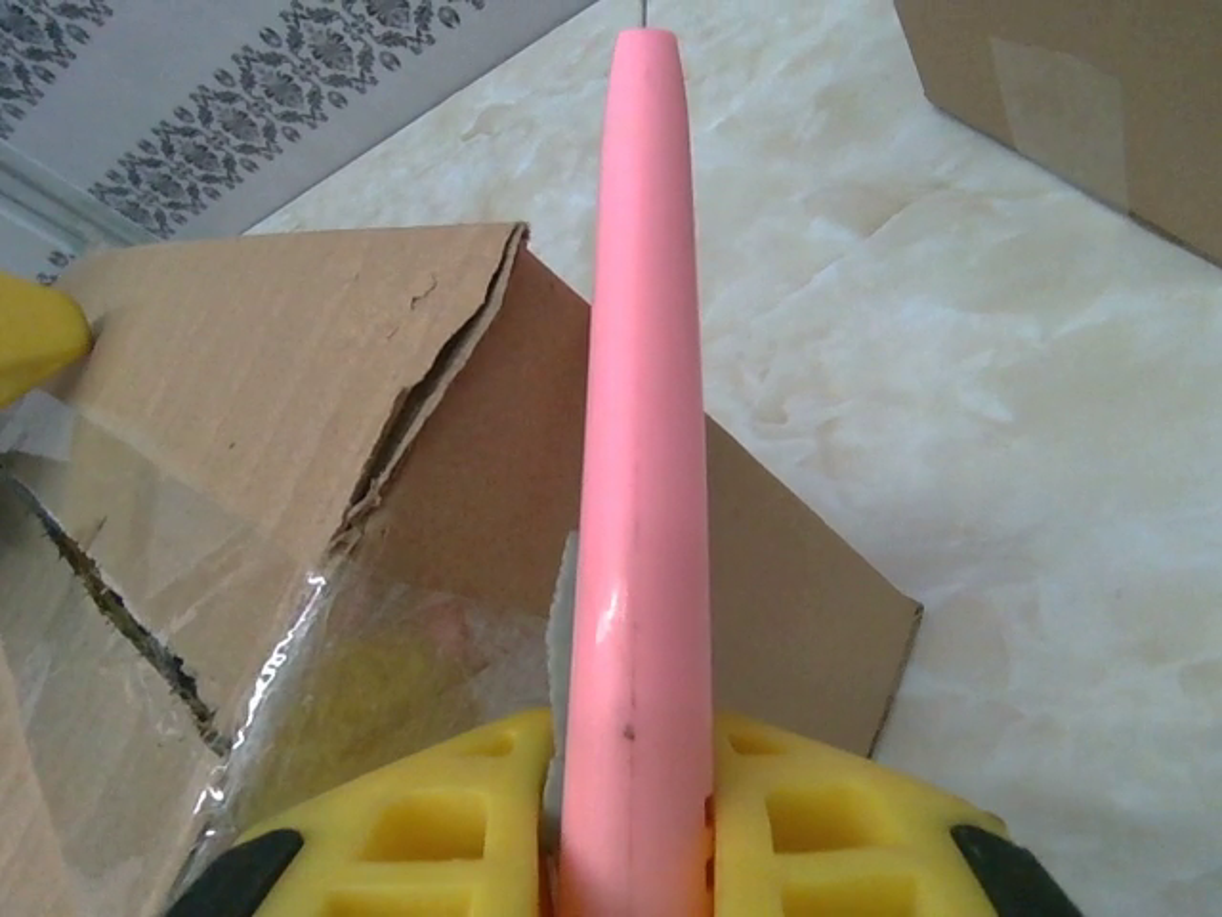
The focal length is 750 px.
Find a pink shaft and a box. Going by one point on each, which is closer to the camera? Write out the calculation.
Pink shaft: pixel (638, 753), depth ≈ 6.3 cm
Box: pixel (291, 507), depth ≈ 9.6 cm
Depths: 6.3 < 9.6
Answer: pink shaft
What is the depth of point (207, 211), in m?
0.675
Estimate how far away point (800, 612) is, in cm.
15.6
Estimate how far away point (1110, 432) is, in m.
0.194
